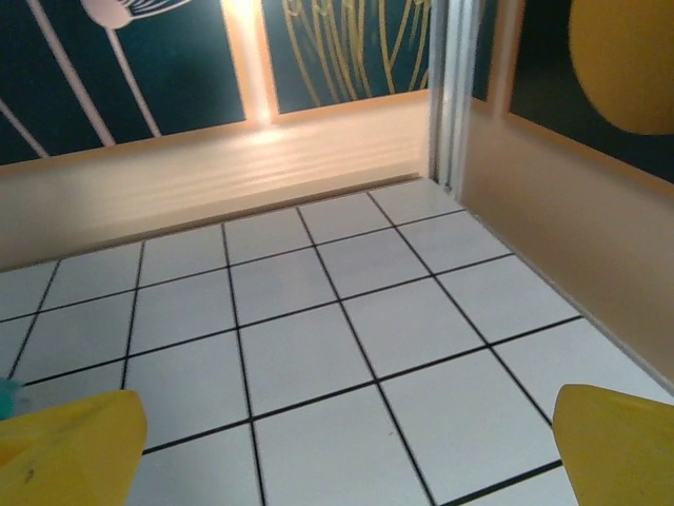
Q1. How far is the spot at <293, 248> from where the picture was taken?
A1. Roughly 485 millimetres.

Q2. 1000 millimetres: is the spot at <512, 224> farther than that from the camera? Reply YES or NO.
A2. NO.

Q3. The spot at <401, 463> from the spot at <381, 55>, distance?
A3. Approximately 470 millimetres.

Q4. depth from camera for the spot at <546, 200>
A4. It's roughly 452 millimetres from the lens.

Q5. Length of the straight line joining the spot at <293, 248> and the spot at <319, 100>?
A5. About 200 millimetres.

Q6. Say which is nearer to the lens: the spot at <586, 350> or the spot at <319, 100>.
A6. That would be the spot at <586, 350>.

Q7. At what distance from the camera does the spot at <381, 55> appear?
A7. Estimated at 530 millimetres.

Q8. depth from camera for the spot at <401, 463>
A8. The spot at <401, 463> sits about 274 millimetres away.

